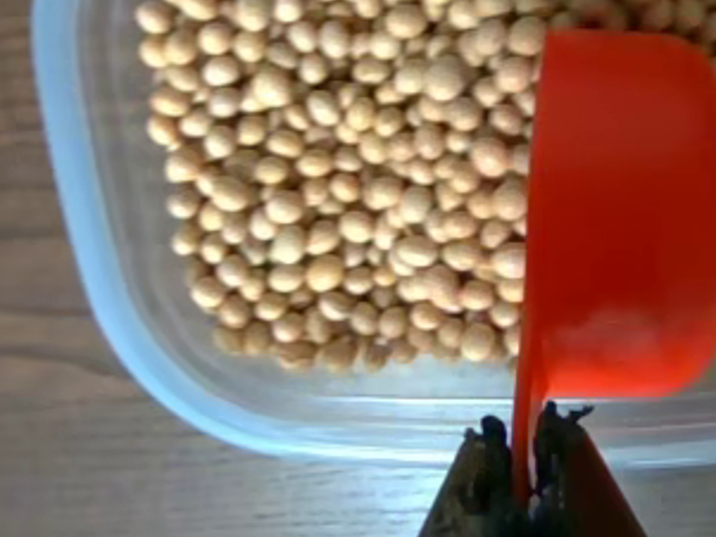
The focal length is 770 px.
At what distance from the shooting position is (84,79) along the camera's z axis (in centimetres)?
14.6

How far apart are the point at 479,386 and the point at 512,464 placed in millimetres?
76

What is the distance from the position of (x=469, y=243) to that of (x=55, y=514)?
0.196m

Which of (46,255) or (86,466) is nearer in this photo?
(46,255)

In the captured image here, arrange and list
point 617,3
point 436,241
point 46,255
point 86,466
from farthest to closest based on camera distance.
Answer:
point 86,466, point 46,255, point 436,241, point 617,3

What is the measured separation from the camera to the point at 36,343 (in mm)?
260

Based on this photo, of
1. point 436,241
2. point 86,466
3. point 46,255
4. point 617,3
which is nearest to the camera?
point 617,3

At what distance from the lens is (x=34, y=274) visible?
252mm

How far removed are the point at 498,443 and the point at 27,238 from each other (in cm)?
19.7

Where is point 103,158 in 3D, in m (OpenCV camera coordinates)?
(-0.046, -0.021, 0.152)

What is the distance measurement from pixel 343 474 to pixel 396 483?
0.017 m

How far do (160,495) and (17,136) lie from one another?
0.393 ft

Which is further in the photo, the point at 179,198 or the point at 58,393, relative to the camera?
the point at 58,393

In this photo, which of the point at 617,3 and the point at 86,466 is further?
the point at 86,466

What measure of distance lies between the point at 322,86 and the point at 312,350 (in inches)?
2.14

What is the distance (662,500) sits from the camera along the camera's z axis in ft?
0.725

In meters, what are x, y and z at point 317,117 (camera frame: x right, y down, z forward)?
(-0.007, -0.029, 0.152)

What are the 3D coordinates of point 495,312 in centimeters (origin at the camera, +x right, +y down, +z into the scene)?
(2.8, 0.9, 15.7)

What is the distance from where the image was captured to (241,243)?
0.162 meters

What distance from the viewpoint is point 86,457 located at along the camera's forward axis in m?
0.271

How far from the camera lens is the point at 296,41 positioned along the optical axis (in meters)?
0.150

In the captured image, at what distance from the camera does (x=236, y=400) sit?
16.1 cm

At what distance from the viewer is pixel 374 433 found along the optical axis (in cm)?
15.5
